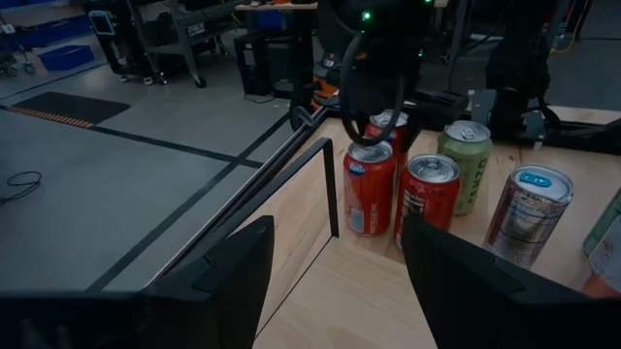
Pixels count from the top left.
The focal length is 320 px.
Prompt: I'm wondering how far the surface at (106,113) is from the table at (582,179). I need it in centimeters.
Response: about 350.2 centimetres

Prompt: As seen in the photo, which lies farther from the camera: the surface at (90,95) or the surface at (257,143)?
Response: the surface at (90,95)

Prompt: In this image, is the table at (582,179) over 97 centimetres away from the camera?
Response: no

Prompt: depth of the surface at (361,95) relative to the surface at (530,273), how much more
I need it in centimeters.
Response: about 27.8 centimetres

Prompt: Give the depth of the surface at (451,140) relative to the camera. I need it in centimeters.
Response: about 39.1 centimetres

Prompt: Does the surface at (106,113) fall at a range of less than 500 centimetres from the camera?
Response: yes

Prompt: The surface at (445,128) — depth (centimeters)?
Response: about 40.5 centimetres

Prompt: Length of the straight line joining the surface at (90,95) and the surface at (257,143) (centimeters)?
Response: about 237.1 centimetres

